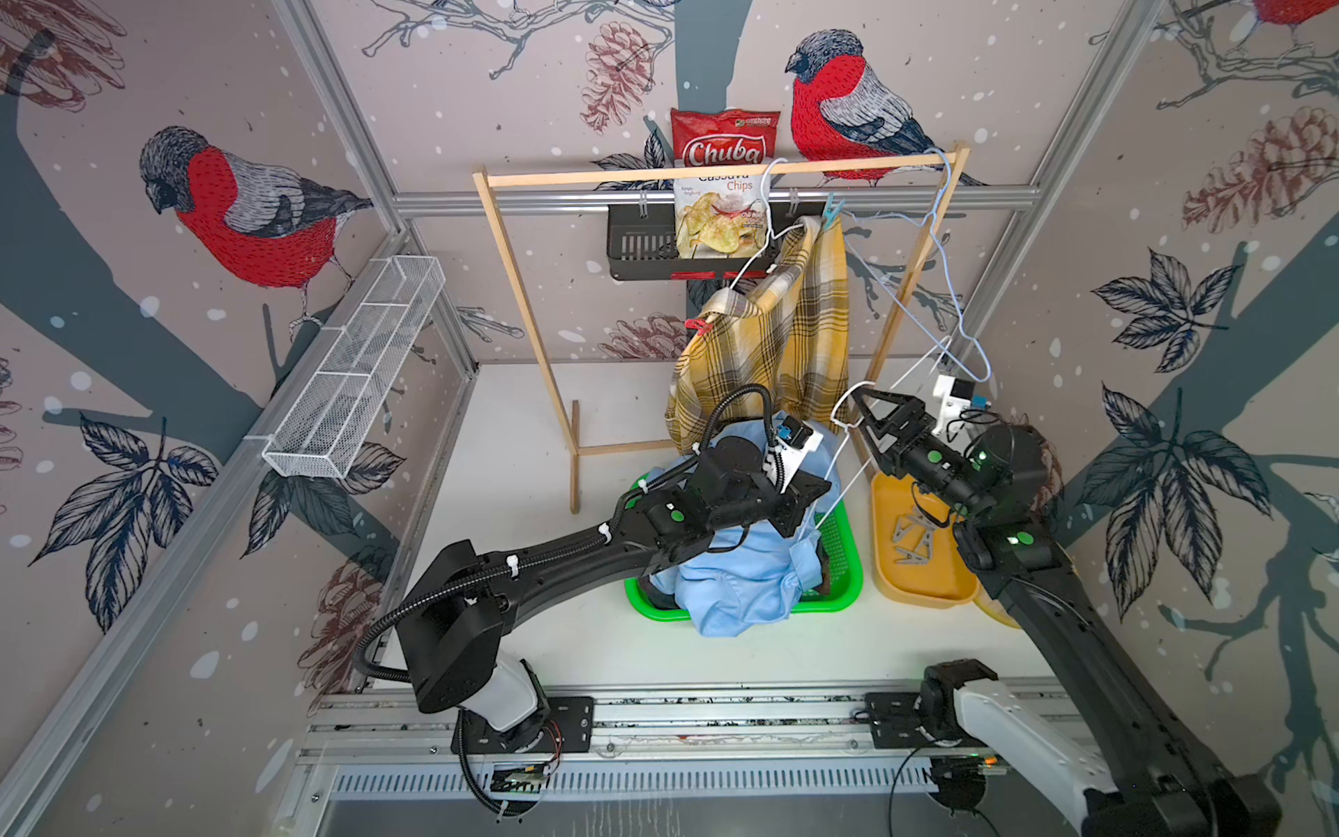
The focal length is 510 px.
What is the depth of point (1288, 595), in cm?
59.3
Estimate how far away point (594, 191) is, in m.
0.98
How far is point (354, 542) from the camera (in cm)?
87.2
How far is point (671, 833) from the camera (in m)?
0.67
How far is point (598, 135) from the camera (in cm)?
88.8
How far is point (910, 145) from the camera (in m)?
0.91
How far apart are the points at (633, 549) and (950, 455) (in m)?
0.40
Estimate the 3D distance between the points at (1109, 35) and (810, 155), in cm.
45.5
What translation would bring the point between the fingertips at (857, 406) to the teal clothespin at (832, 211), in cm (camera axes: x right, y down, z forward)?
-0.9, -30.5, 8.8
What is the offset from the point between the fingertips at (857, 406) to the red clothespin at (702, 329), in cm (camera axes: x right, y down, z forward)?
-21.6, -10.5, -1.4
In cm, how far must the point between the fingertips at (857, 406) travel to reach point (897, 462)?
10.7
